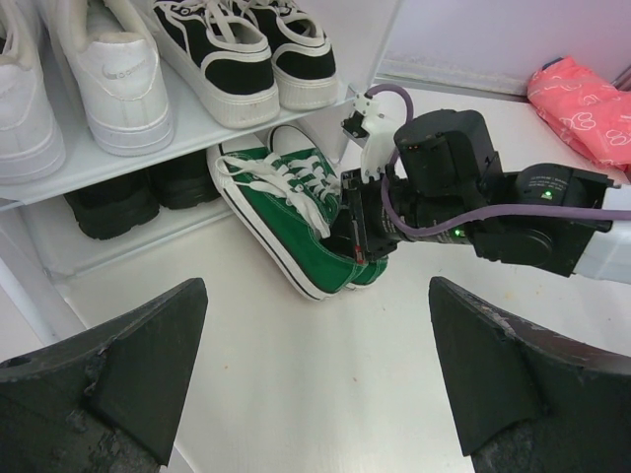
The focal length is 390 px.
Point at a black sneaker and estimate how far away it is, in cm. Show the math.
Pixel: (110, 207)
Opposite edges: (76, 220), (152, 195)
Size in pixels = √((152 - 76)² + (220 - 195)²) = 80 px
Actual size ≈ 9.0 cm
Distance from the camera = focal length × actual size / size in pixels = 390 × 9.0 / 80 = 43.9 cm
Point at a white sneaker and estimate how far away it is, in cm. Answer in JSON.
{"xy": [108, 44], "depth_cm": 28.1}
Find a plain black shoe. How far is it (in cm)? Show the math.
Pixel: (180, 181)
Opposite edges: (152, 193), (209, 174)
Size in pixels = √((209 - 152)² + (193 - 174)²) = 60 px
Actual size ≈ 7.7 cm
Distance from the camera = focal length × actual size / size in pixels = 390 × 7.7 / 60 = 50.0 cm
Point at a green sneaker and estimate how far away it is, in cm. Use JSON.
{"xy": [288, 216], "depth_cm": 46.2}
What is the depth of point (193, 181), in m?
0.466
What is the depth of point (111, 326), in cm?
9.6
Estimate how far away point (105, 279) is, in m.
0.452
